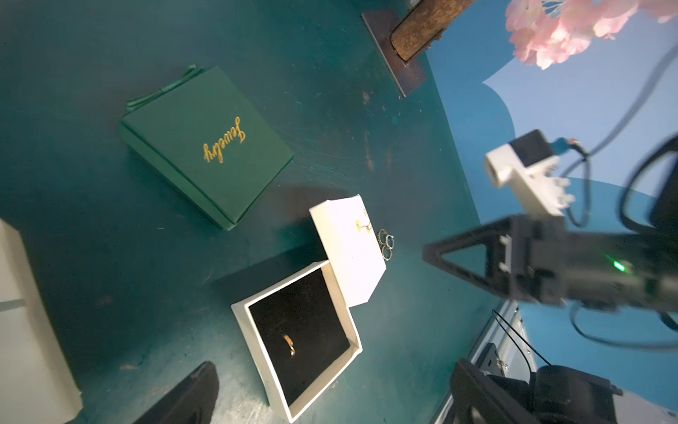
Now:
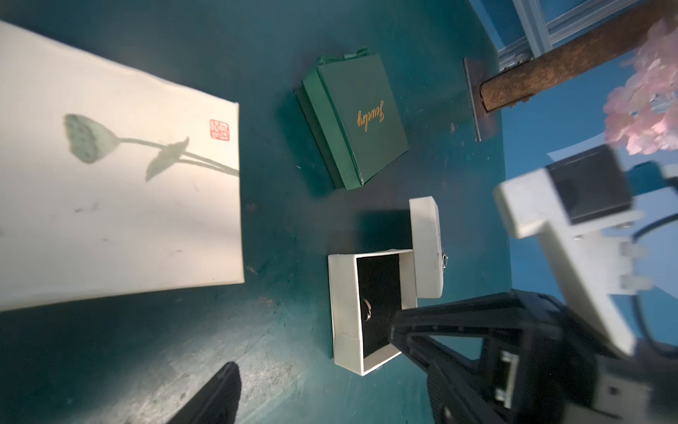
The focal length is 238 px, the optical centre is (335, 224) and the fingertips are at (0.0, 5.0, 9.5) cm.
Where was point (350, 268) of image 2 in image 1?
[248, 317]
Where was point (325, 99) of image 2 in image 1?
[149, 150]
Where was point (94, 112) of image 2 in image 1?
out of view
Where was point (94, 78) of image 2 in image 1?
out of view
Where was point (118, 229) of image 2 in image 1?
out of view
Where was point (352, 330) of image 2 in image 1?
[270, 379]
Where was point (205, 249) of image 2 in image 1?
out of view
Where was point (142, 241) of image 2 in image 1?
out of view
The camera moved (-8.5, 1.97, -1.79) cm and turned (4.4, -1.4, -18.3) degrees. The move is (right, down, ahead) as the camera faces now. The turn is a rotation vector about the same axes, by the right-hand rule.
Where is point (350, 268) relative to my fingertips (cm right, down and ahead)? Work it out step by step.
Match in image 1: (248, 317)
Lens distortion: small
Corrected for the turn = (248, 317) rotated by (-4.4, 1.4, 18.3) degrees = (224, 305)
Disparity in x = 224 - 350 = -126 px
Pixels from centre = 224 - 335 = -111 px
Depth = (focal length · move right - pixels from centre · move ahead) / disparity = (238 · (-8.5) - (-111) · (-1.79)) / (-126) = (-2023 - 198.69) / (-126) = -2221.69 / (-126) = 17.6 cm
Right of the camera ≈ 1.1 cm
Down from the camera ≈ 3.0 cm
From the fingertips = (right, down, depth) - fingertips = (1.1, 3.0, 17.6) - (0.0, 5.0, 9.5) = (1.1, -2.0, 8.1) cm
If I closed now, would that point be between the fingertips? no
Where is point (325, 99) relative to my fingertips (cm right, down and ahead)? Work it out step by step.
Match in image 1: (149, 150)
Lens distortion: small
Corrected for the turn = (149, 150) rotated by (-4.4, 1.4, 18.3) degrees = (191, 120)
Disparity in x = 191 - 325 = -134 px
Pixels from centre = 191 - 335 = -144 px
Depth = (focal length · move right - pixels from centre · move ahead) / disparity = (238 · (-8.5) - (-144) · (-1.79)) / (-134) = (-2023 - 257.76) / (-134) = -2280.76 / (-134) = 17.0 cm
Right of the camera ≈ -0.7 cm
Down from the camera ≈ -8.4 cm
From the fingertips = (right, down, depth) - fingertips = (-0.7, -8.4, 17.0) - (0.0, 5.0, 9.5) = (-0.7, -13.4, 7.5) cm
If I closed now, would that point be between the fingertips? no
